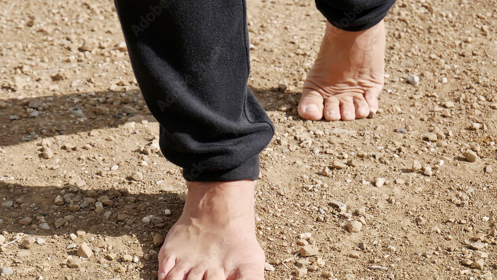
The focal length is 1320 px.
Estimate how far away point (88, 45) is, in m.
1.748
